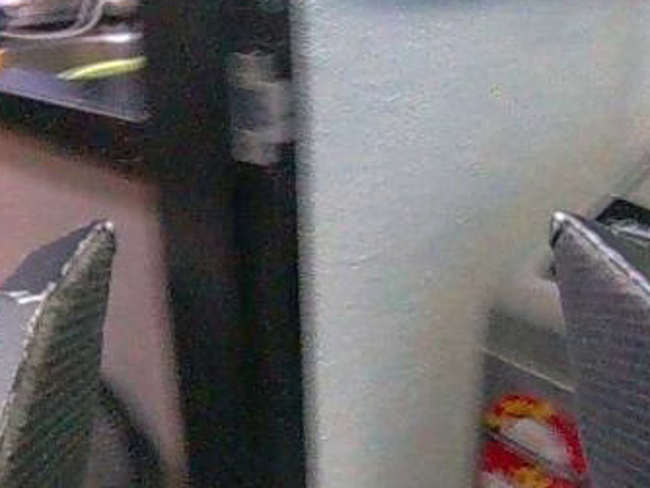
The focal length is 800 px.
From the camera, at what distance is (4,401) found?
70 mm

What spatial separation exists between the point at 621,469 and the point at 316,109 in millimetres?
431

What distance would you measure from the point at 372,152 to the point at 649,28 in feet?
1.685

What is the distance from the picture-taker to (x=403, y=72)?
1.869ft

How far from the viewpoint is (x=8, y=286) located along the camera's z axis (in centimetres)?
8.6

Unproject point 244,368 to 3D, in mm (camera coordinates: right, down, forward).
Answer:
(-59, 89, 562)

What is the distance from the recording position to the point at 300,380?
57.6cm

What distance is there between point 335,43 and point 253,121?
74 mm

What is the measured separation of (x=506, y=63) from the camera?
68.5cm

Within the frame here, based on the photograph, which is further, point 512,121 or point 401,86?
point 512,121

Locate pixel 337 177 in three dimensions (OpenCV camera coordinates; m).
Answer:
(0.007, -0.045, 0.544)

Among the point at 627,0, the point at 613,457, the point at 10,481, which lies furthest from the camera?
the point at 627,0

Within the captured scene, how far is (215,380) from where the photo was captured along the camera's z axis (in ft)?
1.910

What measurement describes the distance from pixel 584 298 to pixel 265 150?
0.400 m

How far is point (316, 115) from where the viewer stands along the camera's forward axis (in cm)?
50.8

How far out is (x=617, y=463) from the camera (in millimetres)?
93

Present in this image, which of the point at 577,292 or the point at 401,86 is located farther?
the point at 401,86

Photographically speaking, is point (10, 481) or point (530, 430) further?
point (530, 430)

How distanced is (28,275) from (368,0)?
45.8 cm

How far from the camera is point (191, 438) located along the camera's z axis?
0.630 metres

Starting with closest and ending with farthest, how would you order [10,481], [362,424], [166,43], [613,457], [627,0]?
[10,481] < [613,457] < [166,43] < [362,424] < [627,0]

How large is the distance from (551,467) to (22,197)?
60.4 cm

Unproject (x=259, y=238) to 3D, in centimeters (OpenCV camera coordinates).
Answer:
(-4.4, -0.4, 51.8)
